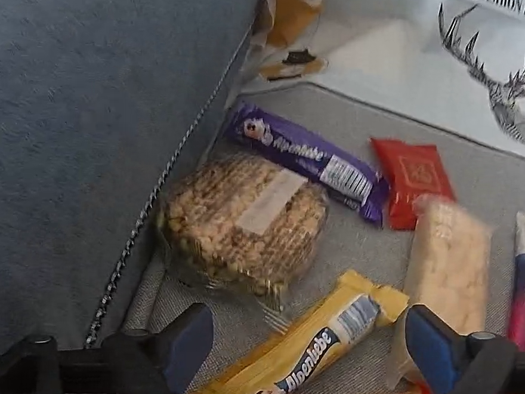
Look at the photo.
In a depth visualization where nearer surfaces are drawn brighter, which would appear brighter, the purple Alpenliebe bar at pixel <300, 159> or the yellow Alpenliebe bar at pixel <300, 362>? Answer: the yellow Alpenliebe bar
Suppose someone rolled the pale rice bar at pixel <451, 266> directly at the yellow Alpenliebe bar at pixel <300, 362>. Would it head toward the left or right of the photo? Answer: left
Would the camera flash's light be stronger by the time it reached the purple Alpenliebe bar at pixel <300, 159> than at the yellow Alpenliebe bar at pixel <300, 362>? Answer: no
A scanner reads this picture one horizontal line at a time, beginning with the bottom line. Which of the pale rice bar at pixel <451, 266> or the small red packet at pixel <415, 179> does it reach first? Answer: the pale rice bar
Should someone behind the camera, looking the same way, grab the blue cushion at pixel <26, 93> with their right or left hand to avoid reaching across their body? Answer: left
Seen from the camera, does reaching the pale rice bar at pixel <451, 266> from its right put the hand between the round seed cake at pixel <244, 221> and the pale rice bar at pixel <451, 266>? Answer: no
